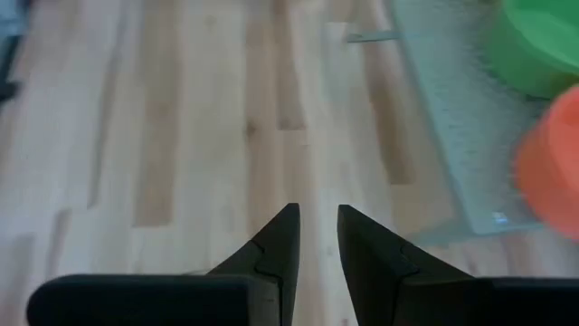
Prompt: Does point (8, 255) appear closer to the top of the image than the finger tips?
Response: No.

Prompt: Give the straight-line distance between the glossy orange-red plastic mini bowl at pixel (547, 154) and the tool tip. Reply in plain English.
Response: Straight-line range from the fingertips to the glossy orange-red plastic mini bowl at pixel (547, 154): 18 cm.

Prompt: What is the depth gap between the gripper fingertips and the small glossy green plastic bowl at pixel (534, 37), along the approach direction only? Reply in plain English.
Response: The approach-axis offset between the TCP and the small glossy green plastic bowl at pixel (534, 37) is 13 cm.

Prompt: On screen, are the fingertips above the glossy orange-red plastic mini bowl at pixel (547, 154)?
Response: No.

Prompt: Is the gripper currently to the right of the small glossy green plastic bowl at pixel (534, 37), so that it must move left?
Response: No.

